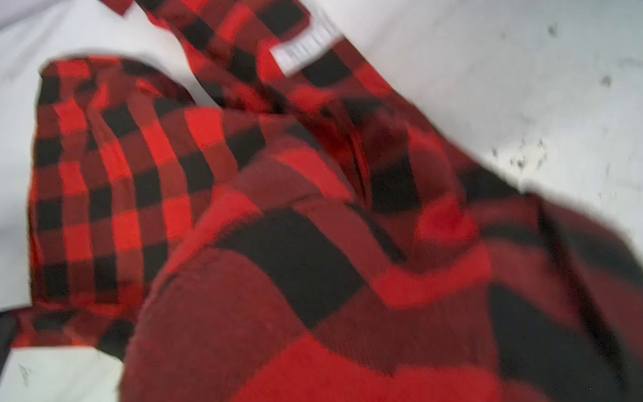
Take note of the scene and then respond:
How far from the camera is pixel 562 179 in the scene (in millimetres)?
277

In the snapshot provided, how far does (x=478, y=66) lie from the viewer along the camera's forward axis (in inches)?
11.50

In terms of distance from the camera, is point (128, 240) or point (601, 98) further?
point (128, 240)

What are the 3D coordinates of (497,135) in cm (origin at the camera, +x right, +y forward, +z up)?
(15.0, 28.7, 5.4)

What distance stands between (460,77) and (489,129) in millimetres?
50

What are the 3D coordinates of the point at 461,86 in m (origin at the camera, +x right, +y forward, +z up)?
(0.124, 0.294, 0.097)

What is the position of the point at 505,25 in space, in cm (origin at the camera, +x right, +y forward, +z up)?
(15.9, 29.0, 14.4)

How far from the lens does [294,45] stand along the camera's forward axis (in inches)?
11.92

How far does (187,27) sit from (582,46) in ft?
1.21

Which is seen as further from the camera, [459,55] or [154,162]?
[154,162]

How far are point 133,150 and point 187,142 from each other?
7.6 centimetres

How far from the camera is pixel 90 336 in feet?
0.89

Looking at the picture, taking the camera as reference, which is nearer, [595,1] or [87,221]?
[595,1]

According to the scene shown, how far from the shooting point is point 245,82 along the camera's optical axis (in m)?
0.32

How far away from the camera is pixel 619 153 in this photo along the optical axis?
271mm

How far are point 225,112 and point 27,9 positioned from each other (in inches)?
16.10

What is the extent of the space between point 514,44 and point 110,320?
445mm

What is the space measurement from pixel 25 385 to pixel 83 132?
319mm

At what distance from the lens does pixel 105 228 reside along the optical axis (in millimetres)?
342

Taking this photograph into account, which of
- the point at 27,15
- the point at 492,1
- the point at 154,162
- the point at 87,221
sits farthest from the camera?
the point at 27,15

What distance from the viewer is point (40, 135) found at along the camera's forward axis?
0.37 metres

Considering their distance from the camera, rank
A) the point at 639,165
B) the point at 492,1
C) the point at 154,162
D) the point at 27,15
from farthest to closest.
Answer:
the point at 27,15
the point at 154,162
the point at 492,1
the point at 639,165

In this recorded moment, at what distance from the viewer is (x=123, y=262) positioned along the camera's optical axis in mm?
333
